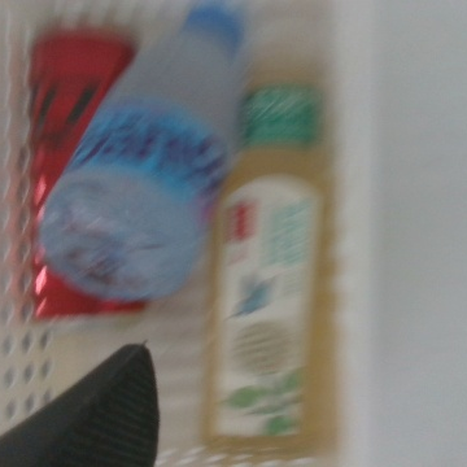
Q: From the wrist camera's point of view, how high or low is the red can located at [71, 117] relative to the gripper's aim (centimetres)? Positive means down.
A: -2.2
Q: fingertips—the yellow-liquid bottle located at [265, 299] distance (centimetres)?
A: 16.5
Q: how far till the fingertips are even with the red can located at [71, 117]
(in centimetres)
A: 19.1
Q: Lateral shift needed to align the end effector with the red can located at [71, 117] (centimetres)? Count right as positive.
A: -12.4
